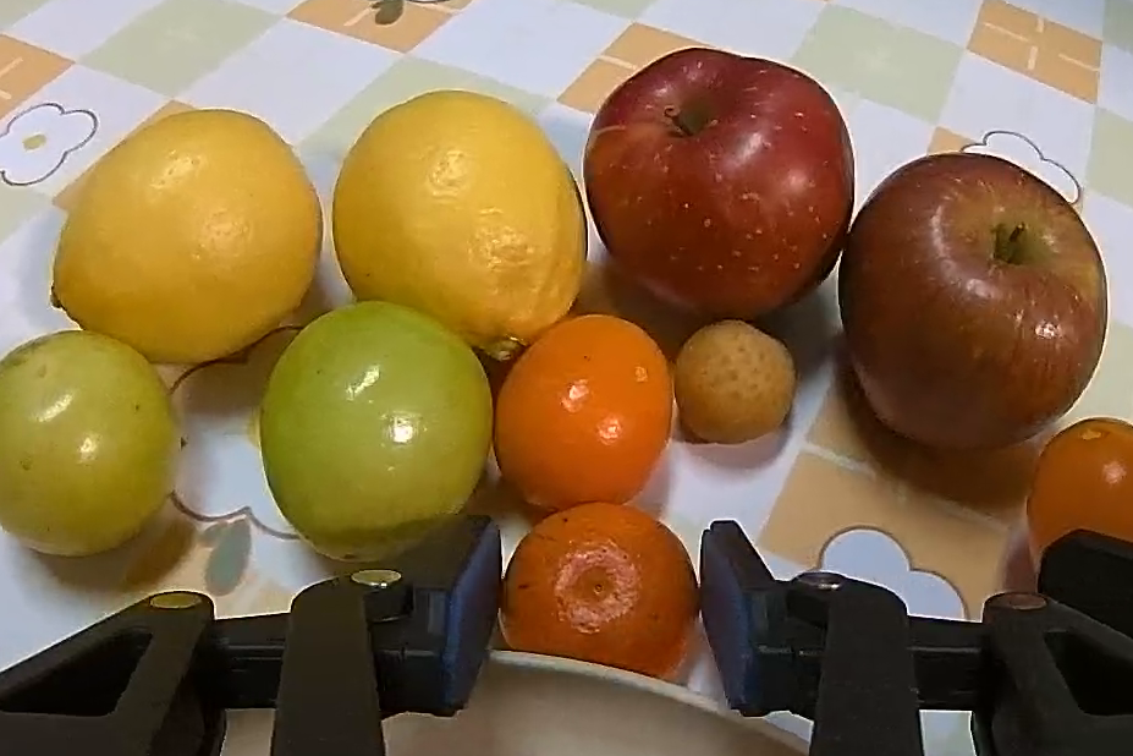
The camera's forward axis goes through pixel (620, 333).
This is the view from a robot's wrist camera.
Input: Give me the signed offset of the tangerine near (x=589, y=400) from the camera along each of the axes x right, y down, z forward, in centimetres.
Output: (-0.1, 1.5, 17.6)
